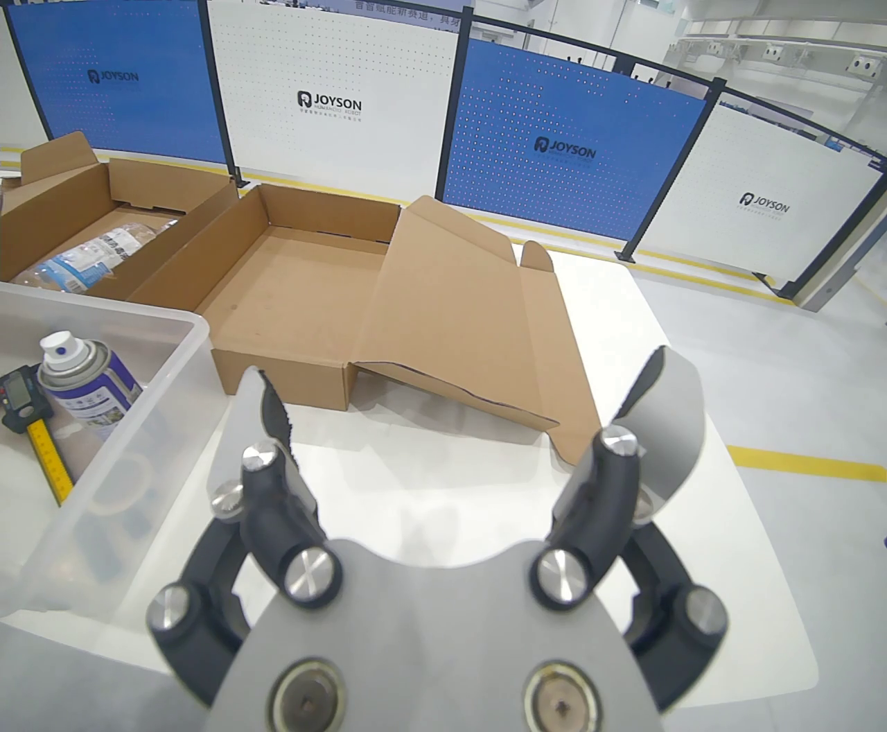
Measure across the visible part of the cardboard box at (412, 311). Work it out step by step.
Actual size ≈ 48.4 cm
Opposite edges: (169, 262), (576, 345)
Size in pixels = √((576 - 169)² + (345 - 262)²) = 415 px
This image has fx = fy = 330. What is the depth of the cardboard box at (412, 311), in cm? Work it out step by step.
Distance from the camera = focal length × actual size / size in pixels = 330 × 48.4 / 415 = 38.5 cm
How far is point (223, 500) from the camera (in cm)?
7.6
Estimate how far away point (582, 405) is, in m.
0.367
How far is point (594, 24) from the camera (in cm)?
217.1
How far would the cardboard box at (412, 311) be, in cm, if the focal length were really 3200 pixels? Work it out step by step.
Distance from the camera = focal length × actual size / size in pixels = 3200 × 48.4 / 415 = 373.2 cm
